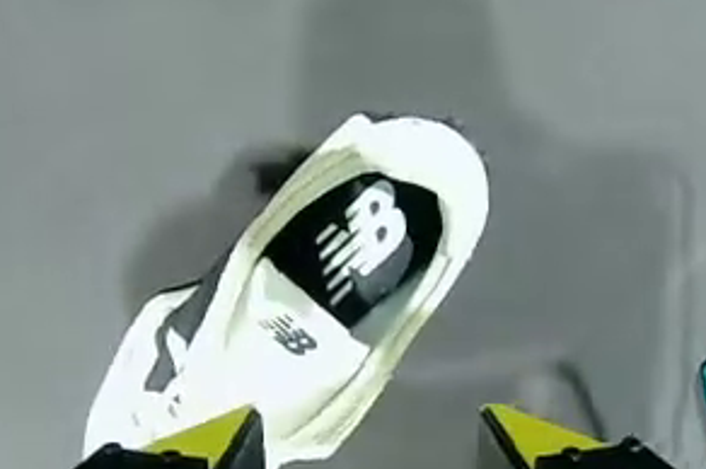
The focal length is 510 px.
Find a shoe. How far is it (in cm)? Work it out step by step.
Location: (291, 308)
Edge pixels: (224, 260), (391, 379)
Size in the image = sqrt((391 - 224)**2 + (379 - 260)**2) = 205 px
Real size ~ 8.1 cm
Distance = focal length * real size / size in the image = 510 * 8.1 / 205 = 20.2 cm
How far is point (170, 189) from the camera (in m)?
0.274
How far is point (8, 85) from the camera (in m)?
0.256
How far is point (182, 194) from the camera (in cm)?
27.4
